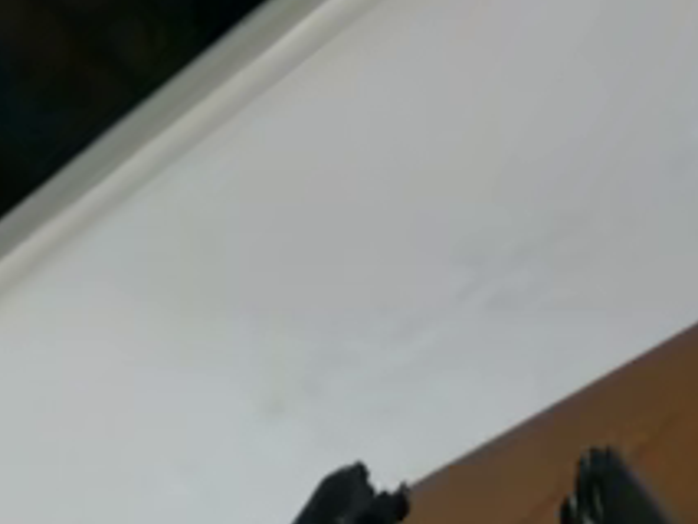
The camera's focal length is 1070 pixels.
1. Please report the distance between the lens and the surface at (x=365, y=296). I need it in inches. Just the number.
29.2
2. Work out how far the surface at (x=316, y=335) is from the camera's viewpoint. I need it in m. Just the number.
0.766
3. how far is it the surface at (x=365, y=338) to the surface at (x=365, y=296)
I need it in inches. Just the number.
1.6
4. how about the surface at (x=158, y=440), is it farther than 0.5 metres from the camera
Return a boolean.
True
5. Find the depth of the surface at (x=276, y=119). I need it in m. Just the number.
0.646
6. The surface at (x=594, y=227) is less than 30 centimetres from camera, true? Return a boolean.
False
